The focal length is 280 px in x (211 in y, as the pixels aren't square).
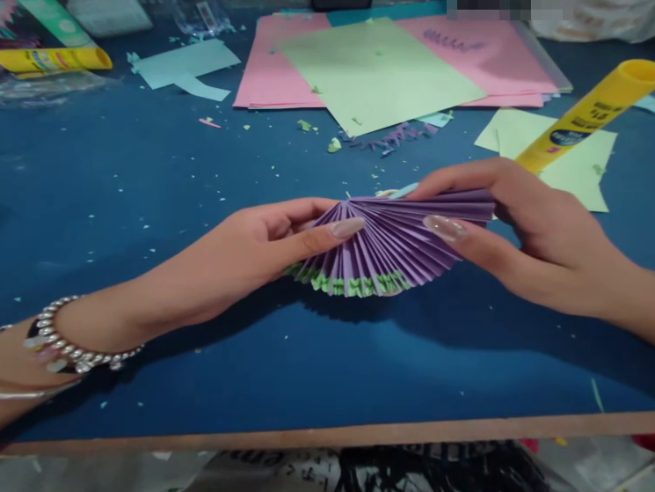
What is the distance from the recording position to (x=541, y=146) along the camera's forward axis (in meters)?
0.190

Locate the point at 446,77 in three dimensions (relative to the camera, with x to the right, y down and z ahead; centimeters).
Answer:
(12.2, -22.9, 25.6)

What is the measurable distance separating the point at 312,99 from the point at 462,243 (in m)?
0.246

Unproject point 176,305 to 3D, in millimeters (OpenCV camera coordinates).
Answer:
(-68, 35, 133)

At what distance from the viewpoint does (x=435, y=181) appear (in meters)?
0.117

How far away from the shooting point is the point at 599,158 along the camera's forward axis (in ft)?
0.710

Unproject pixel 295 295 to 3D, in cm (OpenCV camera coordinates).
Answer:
(-2.1, 4.3, 19.1)

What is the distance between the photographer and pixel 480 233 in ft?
0.380

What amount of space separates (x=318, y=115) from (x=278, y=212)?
0.172 metres

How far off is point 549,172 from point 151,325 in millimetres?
308

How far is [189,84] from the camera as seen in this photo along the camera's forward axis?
273 mm

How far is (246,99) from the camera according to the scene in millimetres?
259

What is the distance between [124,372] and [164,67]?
0.376 m

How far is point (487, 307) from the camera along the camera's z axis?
0.597ft

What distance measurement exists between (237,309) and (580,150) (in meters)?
0.327

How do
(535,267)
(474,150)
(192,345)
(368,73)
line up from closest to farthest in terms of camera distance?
(535,267), (192,345), (474,150), (368,73)

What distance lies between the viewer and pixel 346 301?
0.189m

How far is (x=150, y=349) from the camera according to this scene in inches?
7.17

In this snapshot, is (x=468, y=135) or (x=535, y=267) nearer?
(x=535, y=267)

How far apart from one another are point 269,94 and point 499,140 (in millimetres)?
227

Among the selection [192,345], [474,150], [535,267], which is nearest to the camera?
[535,267]

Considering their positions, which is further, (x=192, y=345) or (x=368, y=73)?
(x=368, y=73)
